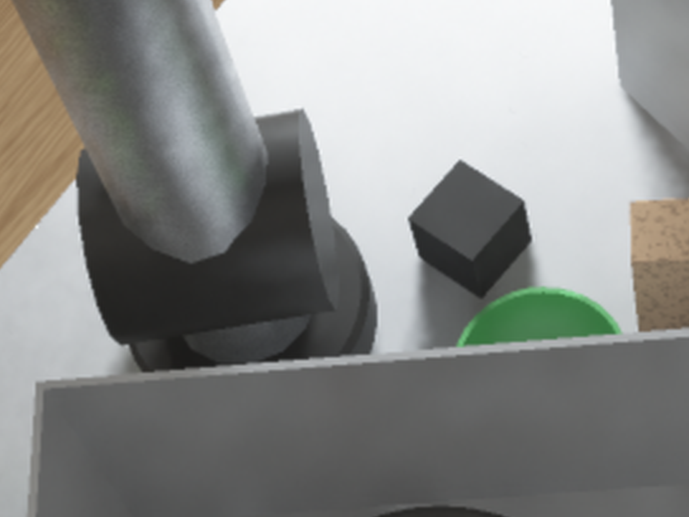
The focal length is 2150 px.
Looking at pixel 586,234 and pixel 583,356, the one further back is pixel 586,234.
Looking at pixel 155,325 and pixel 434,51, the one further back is pixel 434,51.
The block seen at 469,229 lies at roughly 1.123 m from the camera.
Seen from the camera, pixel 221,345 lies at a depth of 1.102 m.
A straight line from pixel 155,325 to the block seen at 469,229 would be 0.181 m long.
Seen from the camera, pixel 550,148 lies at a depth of 1.189 m.
